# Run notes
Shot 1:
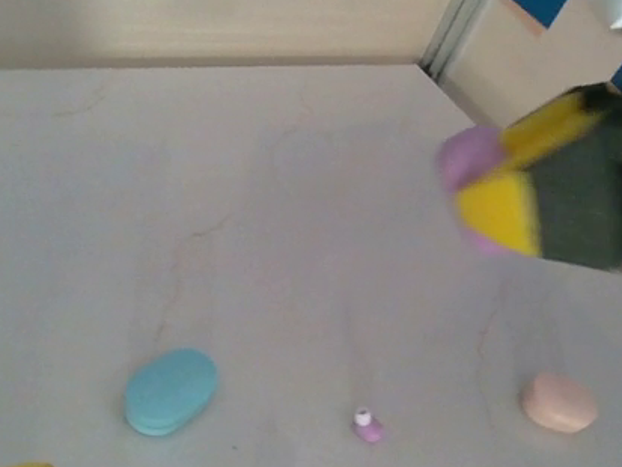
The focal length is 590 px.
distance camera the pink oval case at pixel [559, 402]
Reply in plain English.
The distance between the lens and the pink oval case at pixel [559, 402] is 0.449 m.
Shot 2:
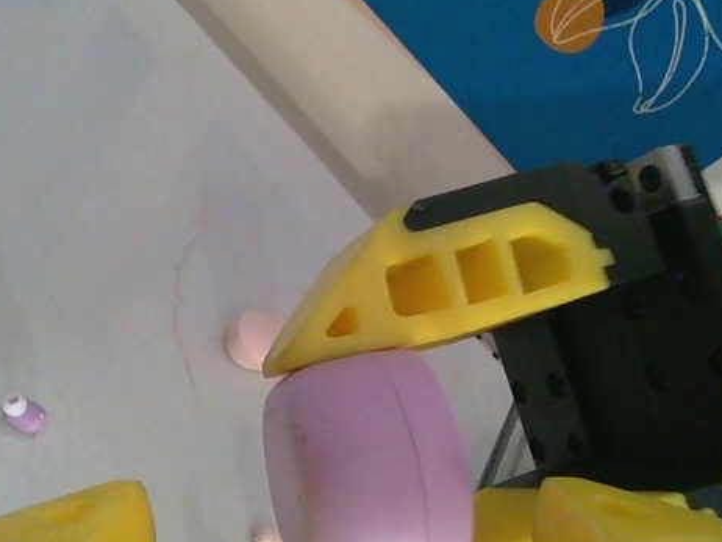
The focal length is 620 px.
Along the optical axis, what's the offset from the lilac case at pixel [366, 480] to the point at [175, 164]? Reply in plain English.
How much farther the point at [175, 164] is than the lilac case at pixel [366, 480] from the camera: 0.428 m.
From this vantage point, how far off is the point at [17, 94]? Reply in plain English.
The z-distance from the camera to the point at [17, 94] is 0.450 m.
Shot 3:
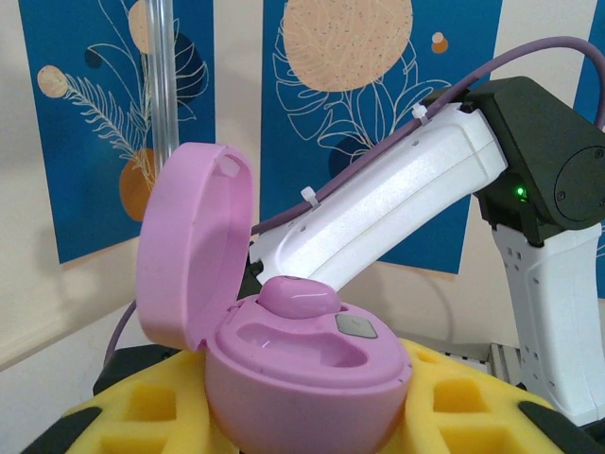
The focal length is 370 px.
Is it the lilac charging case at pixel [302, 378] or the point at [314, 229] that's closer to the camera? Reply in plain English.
Of the lilac charging case at pixel [302, 378] and the point at [314, 229], the one in front from the camera's view is the lilac charging case at pixel [302, 378].
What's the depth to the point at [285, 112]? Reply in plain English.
In this image, the depth of the point at [285, 112] is roughly 0.743 m.
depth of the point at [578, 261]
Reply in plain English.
Looking through the camera, the point at [578, 261] is about 0.278 m away.
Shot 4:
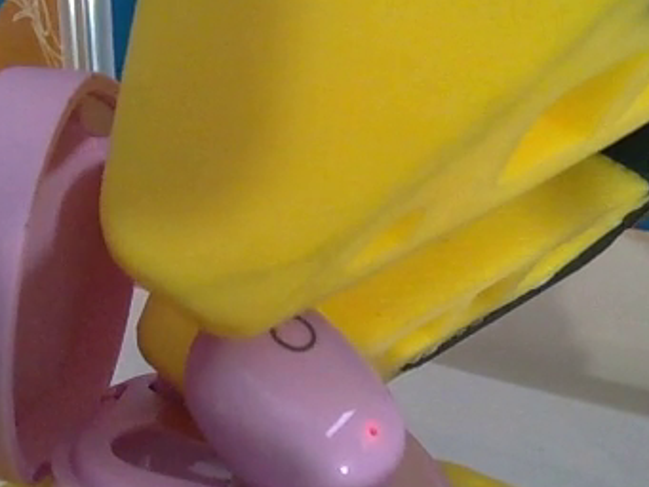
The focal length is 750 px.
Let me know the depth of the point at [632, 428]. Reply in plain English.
The distance between the camera and the point at [632, 428] comes out to 0.593 m.
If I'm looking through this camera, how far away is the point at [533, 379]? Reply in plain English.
In this image, the depth of the point at [533, 379] is roughly 0.720 m.
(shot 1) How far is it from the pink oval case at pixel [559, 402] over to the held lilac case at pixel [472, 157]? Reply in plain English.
A string stretched from the pink oval case at pixel [559, 402] to the held lilac case at pixel [472, 157] would measure 0.284 m.
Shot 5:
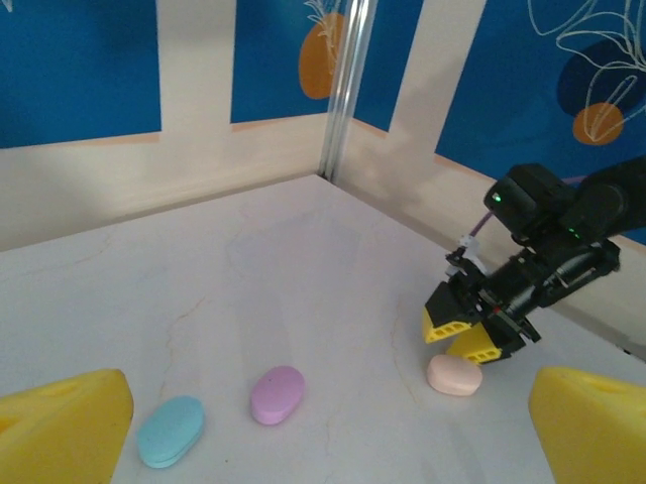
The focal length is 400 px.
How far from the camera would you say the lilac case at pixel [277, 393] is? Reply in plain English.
Looking through the camera, the lilac case at pixel [277, 393] is about 0.375 m away.
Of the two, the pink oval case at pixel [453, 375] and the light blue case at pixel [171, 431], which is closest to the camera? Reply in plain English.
When the pink oval case at pixel [453, 375] and the light blue case at pixel [171, 431] are compared by distance to the camera, the closer is the light blue case.
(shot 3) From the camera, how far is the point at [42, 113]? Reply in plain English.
The z-distance from the camera to the point at [42, 113] is 0.596 m.
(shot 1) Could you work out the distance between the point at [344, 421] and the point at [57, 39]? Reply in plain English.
Going straight from the point at [344, 421] to the point at [57, 39] covers 0.441 m.
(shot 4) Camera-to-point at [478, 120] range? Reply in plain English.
Relative to the camera, the point at [478, 120] sits at a depth of 0.042 m.
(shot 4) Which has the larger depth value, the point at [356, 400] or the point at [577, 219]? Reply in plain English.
Measured from the camera, the farther of the point at [356, 400] and the point at [577, 219] is the point at [577, 219].
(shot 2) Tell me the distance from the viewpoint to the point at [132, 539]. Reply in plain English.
The camera is separated from the point at [132, 539] by 0.084 m.
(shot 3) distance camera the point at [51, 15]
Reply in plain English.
The photo places the point at [51, 15] at a depth of 0.591 m.
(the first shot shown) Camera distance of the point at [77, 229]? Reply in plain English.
The camera sees the point at [77, 229] at a depth of 0.452 m.
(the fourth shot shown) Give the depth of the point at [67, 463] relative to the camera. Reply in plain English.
The point at [67, 463] sits 0.064 m from the camera.
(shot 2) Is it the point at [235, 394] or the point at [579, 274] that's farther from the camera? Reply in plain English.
When the point at [235, 394] and the point at [579, 274] are compared by camera distance, the farther is the point at [235, 394].
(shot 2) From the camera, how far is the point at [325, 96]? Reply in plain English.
From the lens, the point at [325, 96] is about 0.719 m away.
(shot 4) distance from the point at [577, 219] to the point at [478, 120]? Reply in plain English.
In the real scene, the point at [577, 219] and the point at [478, 120] are separated by 0.053 m, point to point.
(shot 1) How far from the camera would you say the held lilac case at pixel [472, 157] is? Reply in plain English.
The range from the camera to the held lilac case at pixel [472, 157] is 0.257 m.
